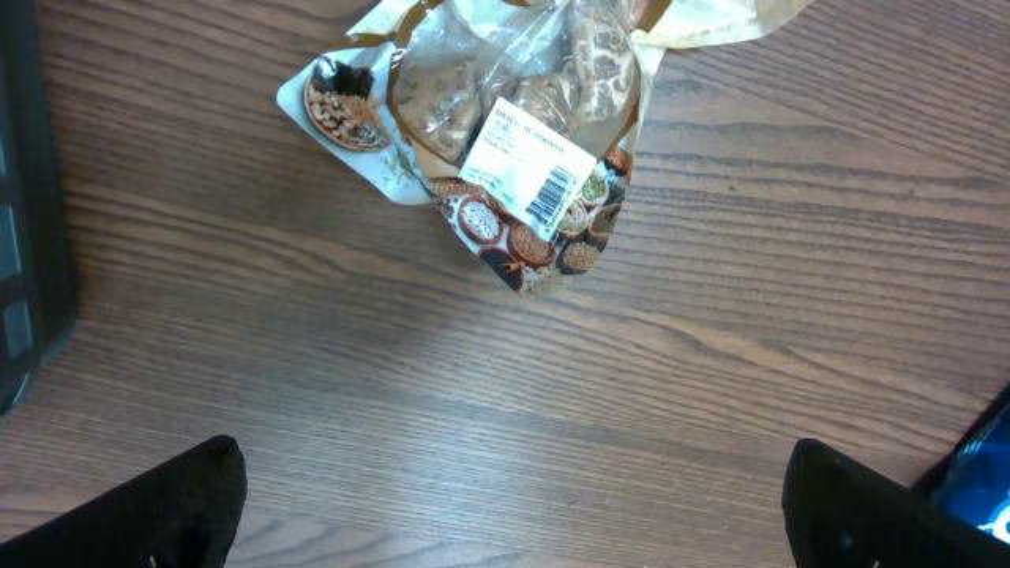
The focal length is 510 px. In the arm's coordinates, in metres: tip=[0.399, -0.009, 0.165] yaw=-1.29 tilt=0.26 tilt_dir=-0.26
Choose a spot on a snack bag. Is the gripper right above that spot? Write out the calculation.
Snack bag: pixel (475, 100)
Going straight down, the gripper lands at: (460, 271)
Error right in the image ≈ 0.005 m
Error up in the image ≈ 0.078 m
Image right, in the arm's axes = (cos(yaw), sin(yaw)) = (cos(-1.29), sin(-1.29)) = (0.277, -0.961)
Image up, in the arm's axes = (-sin(yaw), cos(yaw)) = (0.961, 0.277)
Move = error right × image right + error up × image up = 0.005 × (0.277, -0.961) + 0.078 × (0.961, 0.277) = (0.076, 0.017) m
New position = tip + move = (0.399, -0.009) + (0.076, 0.017) = (0.475, 0.008) m
Distance to move = √(0.076² + 0.017²) = 0.078 m
Lined up (within 0.02 m)? 0.078 ≥ 0.02, so no
